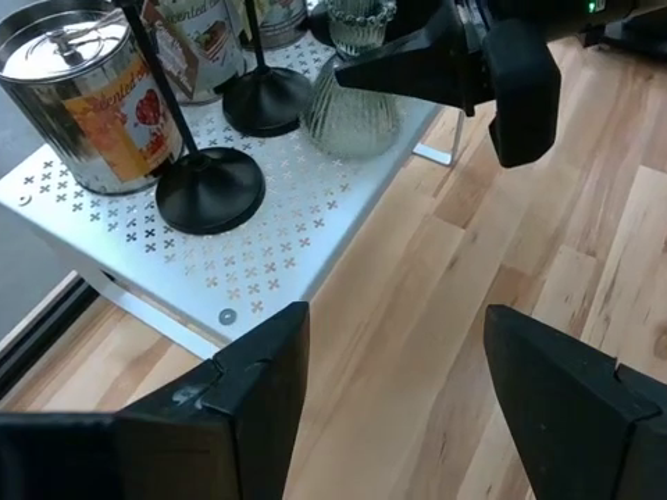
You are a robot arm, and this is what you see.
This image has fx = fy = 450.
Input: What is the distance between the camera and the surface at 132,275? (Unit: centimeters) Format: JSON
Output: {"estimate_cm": 27.0}
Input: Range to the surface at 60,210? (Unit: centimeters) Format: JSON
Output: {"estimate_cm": 30.0}
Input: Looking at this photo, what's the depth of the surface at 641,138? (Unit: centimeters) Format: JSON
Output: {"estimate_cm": 50.4}
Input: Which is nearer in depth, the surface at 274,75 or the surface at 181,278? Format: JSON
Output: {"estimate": "surface at 181,278"}
